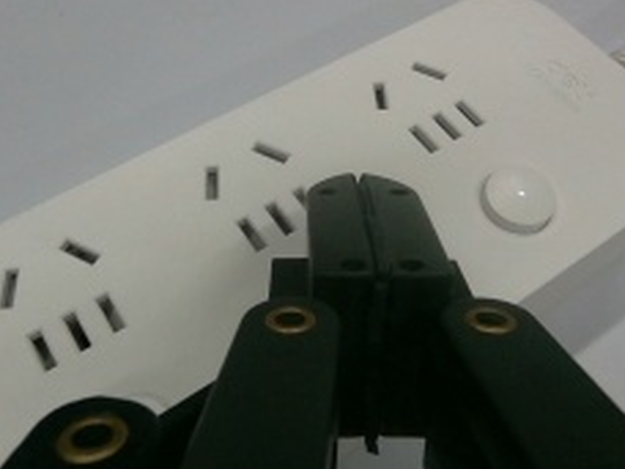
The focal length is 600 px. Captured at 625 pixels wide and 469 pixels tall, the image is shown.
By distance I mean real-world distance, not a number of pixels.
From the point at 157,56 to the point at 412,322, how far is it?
135 mm

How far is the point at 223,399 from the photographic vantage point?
0.208 feet

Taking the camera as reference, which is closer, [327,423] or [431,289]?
[327,423]

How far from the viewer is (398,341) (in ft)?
0.275

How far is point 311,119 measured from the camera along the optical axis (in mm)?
130

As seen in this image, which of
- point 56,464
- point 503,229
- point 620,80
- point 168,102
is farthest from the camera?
point 168,102

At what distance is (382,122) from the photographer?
5.13 inches

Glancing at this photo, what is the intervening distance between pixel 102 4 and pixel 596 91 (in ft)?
0.498

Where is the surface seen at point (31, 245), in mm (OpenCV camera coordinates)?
(-53, 2, 112)

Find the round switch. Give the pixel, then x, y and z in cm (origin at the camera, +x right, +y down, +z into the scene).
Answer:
(519,198), at (4.1, -0.7, 11.9)

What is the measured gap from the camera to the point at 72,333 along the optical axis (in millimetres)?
106

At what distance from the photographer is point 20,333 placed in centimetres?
10.3

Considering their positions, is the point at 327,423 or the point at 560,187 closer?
the point at 327,423

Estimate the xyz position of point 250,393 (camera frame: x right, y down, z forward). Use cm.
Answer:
(-0.7, 1.7, 6.4)

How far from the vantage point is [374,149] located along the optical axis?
0.126m

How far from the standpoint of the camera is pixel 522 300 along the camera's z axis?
4.35 inches

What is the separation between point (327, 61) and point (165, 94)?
4.9 centimetres
